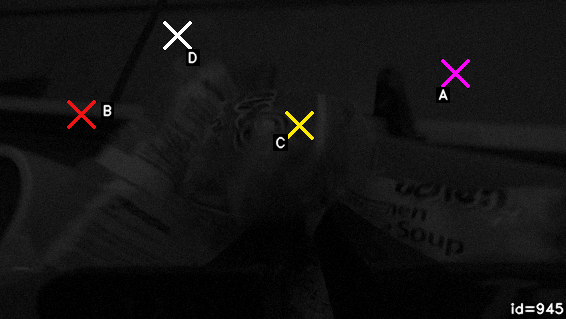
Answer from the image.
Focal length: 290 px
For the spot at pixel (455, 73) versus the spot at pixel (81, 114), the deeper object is the spot at pixel (455, 73).
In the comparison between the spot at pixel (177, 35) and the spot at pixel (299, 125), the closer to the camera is the spot at pixel (299, 125).
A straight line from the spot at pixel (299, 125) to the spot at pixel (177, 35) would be 169.6 cm long.
